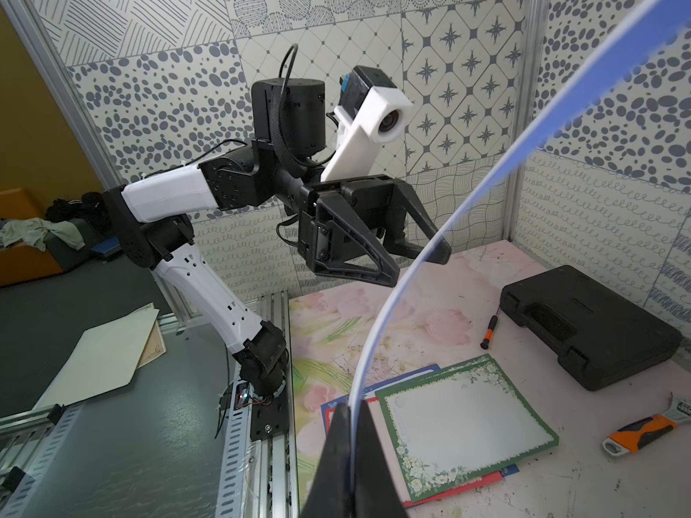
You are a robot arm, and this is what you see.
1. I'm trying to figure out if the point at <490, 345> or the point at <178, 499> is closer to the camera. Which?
point at <178, 499>
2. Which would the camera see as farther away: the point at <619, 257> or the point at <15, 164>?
point at <15, 164>
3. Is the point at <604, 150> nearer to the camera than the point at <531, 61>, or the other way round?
point at <604, 150>
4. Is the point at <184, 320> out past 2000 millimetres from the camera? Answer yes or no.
no
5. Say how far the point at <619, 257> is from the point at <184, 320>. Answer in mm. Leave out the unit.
1075
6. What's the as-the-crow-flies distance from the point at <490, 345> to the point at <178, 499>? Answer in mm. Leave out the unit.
626
